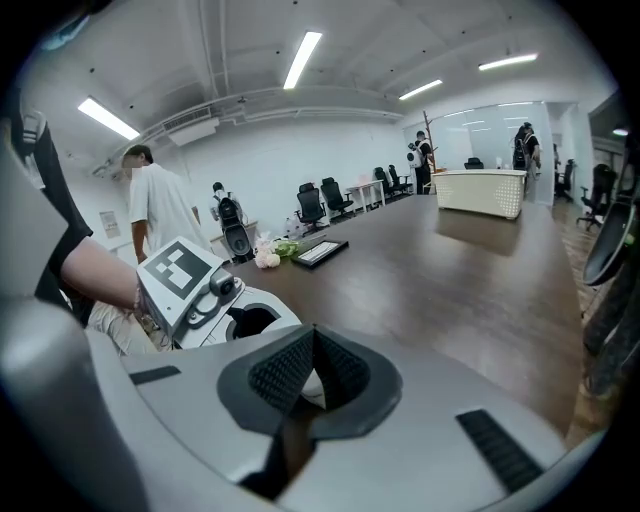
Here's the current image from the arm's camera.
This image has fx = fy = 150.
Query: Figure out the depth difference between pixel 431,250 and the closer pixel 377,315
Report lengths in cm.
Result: 9.8 centimetres.
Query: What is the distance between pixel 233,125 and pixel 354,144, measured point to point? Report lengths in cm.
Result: 311.1 centimetres.
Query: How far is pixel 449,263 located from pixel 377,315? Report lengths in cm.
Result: 19.0 centimetres.
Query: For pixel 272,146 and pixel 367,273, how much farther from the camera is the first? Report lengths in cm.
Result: 269.0 centimetres.
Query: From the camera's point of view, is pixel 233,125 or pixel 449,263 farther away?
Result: Pixel 233,125.
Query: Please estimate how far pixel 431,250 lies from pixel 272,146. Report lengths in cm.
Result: 385.6 centimetres.
